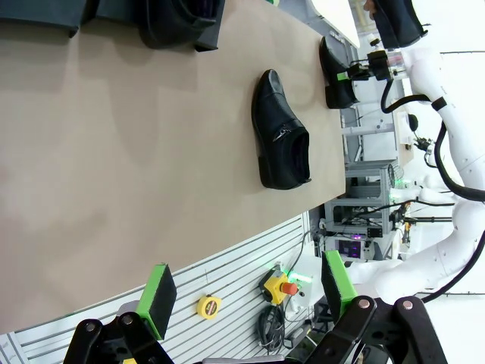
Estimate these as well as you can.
For my lab report, what is the width of the shoe at 283,138? 10.4 centimeters
The shoe at 283,138 from the yellow tape measure at 209,305, distance? 43.7 centimeters
closer one? the shoe at 283,138 / the yellow tape measure at 209,305 The shoe
